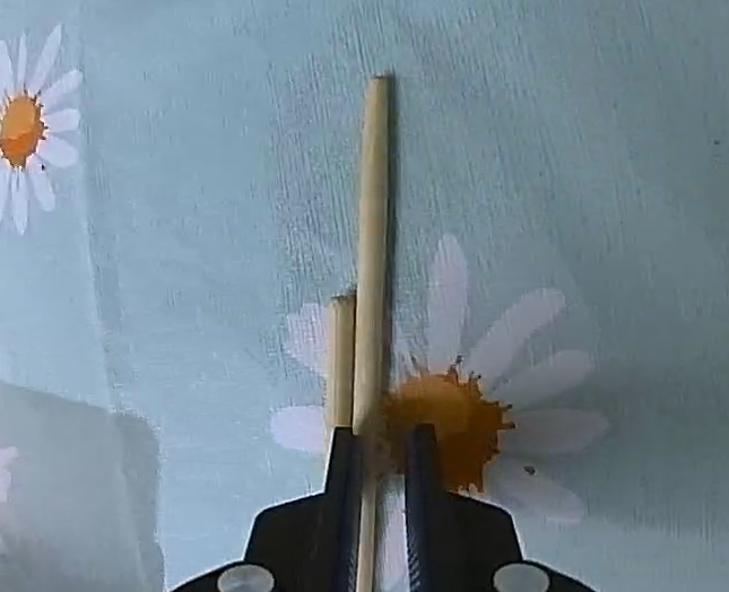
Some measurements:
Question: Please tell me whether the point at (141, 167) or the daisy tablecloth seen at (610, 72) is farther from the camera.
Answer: Farther: the point at (141, 167)

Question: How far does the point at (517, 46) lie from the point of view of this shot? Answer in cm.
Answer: Depth: 11.8 centimeters.

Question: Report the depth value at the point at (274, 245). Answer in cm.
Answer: I'd estimate 13.9 centimeters.

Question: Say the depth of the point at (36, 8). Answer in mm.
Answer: 164 millimeters or so.

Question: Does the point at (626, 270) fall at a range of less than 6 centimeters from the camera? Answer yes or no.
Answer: No.

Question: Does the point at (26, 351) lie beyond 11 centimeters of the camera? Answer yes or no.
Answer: Yes.

